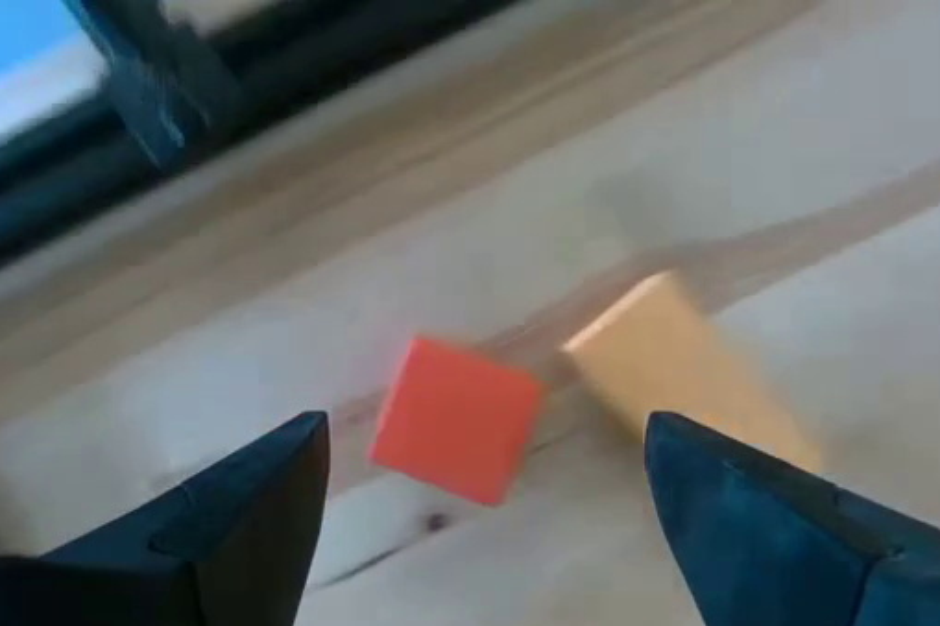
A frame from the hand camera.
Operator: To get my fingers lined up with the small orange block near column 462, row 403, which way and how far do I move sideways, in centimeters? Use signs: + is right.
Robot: -0.5
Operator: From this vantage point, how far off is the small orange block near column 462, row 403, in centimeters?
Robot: 14.5
